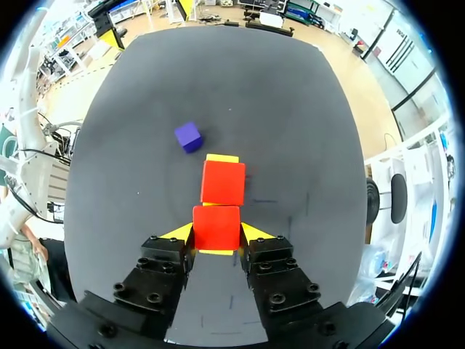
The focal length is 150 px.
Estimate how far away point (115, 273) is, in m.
0.179
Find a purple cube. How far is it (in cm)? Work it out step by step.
Pixel: (187, 134)
Endpoints: (182, 125), (196, 150)
Size in pixels = √((196 - 182)² + (150 - 125)²) = 29 px
True size ≈ 4.3 cm
Depth = focal length · true size / size in pixels = 150 · 4.3 / 29 = 22.2 cm
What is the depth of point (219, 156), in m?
0.141
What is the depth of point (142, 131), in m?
0.242
